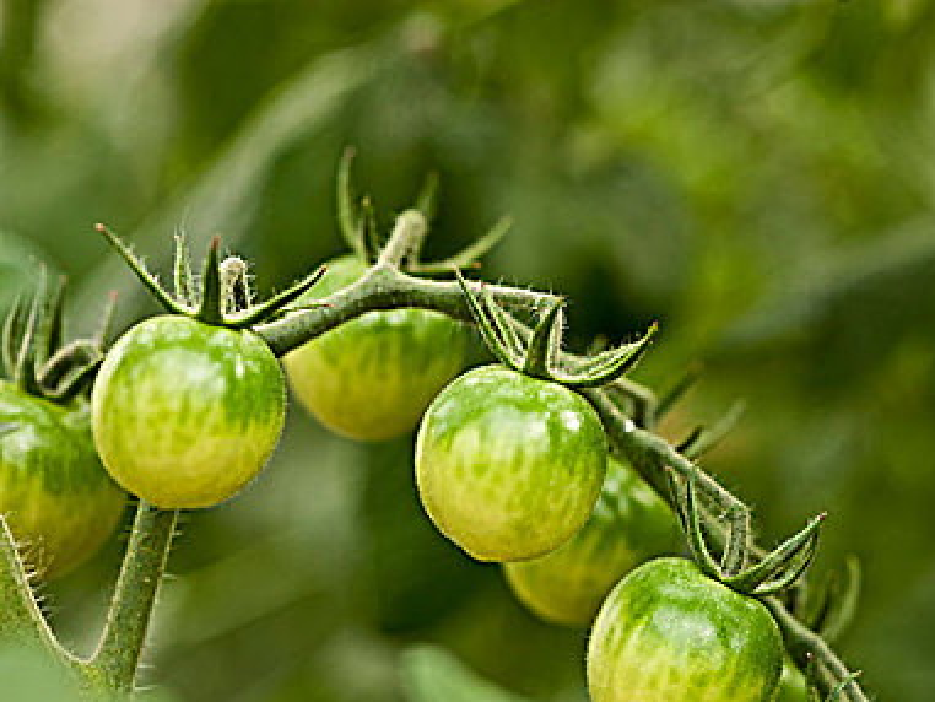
Question: Can you tell if the green tomato near (681, 663) is more than 700 mm away from the camera? Answer yes or no.
Answer: no

Question: Order the spot at pixel (310, 158) and the spot at pixel (20, 484) by distance to the camera: which is closest?
Answer: I'd say the spot at pixel (20, 484).

Question: How far is the vine stem near (609, 413) from me, looking through this camera (millimeters)? No need to be exact.
Answer: Roughly 300 mm.

Question: Estimate the distance that separates the vine stem near (609, 413) and the tomato calyx near (214, 285). Use millimeters. No need to be exact.
Answer: Roughly 51 mm.

Question: Tell me the distance from the viewpoint to the tomato calyx near (214, 285). Use millimeters. No need to be exact.
Answer: Somewhere near 282 mm.

Question: How far from the camera would you say the spot at pixel (565, 470) is (millimeters)? No need to be exact.
Answer: Its depth is about 287 mm.

Question: How far away does the spot at pixel (143, 580) sit from the point where this was shot (millimeters)? No need to be exact.
Answer: I'd say 297 mm.

Question: Length of the straight line joining the spot at pixel (20, 484) and the green tomato near (681, 663) (millimeters)? No need to be exact.
Answer: Somewhere around 90 mm.

